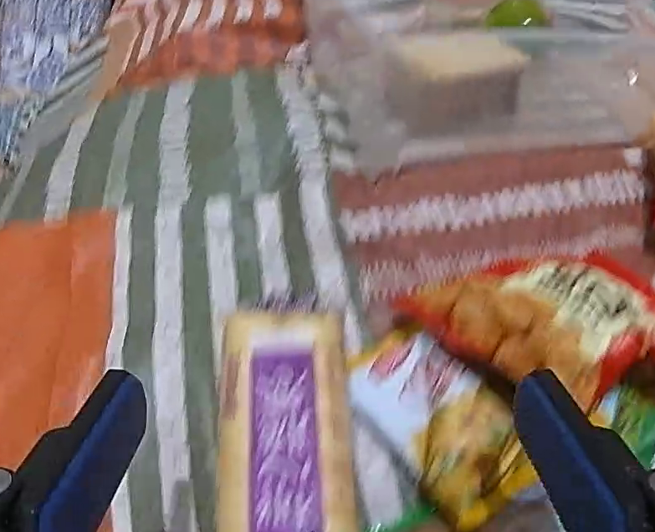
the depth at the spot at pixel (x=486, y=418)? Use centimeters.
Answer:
Close to 15.4 centimeters.
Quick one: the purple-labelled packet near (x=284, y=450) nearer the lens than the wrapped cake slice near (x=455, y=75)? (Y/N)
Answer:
Y
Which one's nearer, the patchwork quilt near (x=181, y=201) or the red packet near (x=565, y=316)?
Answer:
It's the red packet.
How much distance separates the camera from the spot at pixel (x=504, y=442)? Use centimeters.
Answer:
It's roughly 14.7 centimeters from the lens.
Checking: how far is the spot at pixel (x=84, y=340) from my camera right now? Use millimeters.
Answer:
It's roughly 194 millimeters from the lens.
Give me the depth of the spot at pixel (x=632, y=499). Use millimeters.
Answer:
64 millimeters or so.
